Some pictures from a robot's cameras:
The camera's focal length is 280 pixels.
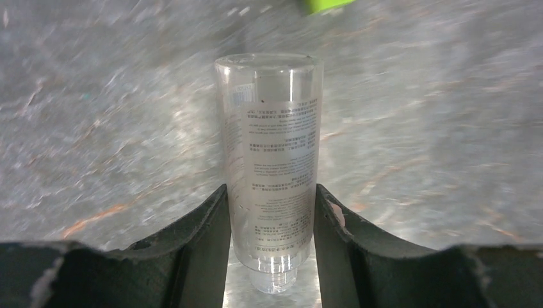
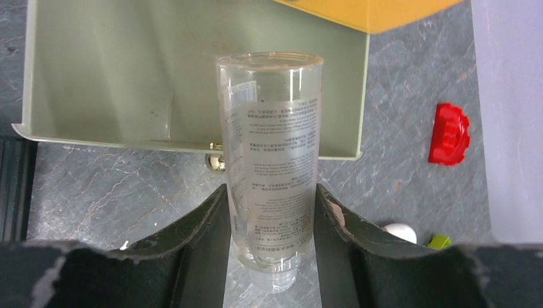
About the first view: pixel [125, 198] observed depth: 20.5 cm
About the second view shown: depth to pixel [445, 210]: 47.4 cm
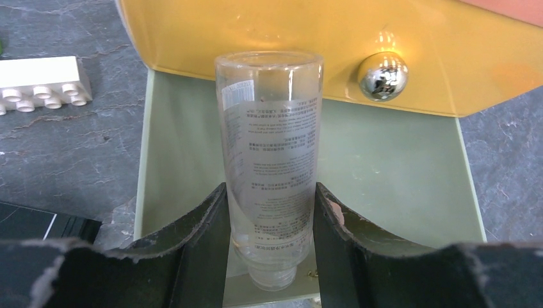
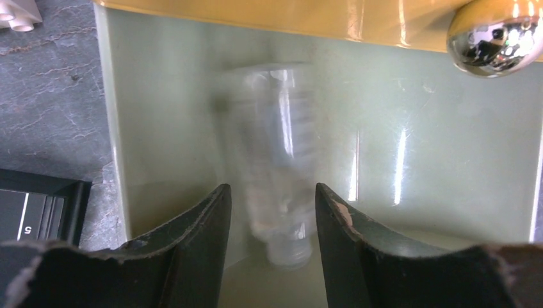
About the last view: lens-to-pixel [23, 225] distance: 13.0 cm
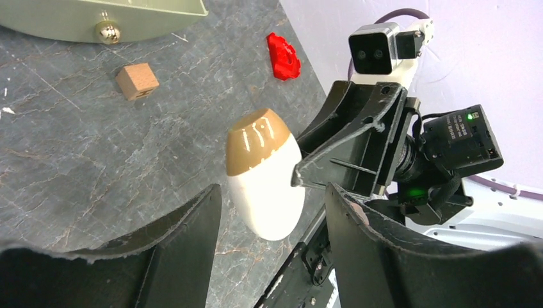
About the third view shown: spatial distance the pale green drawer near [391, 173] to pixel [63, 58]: 25.9 cm
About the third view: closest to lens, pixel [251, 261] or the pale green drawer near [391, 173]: Pixel [251, 261]
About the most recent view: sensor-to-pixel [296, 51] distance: 65.7 cm
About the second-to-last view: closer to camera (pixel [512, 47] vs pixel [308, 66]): Pixel [512, 47]
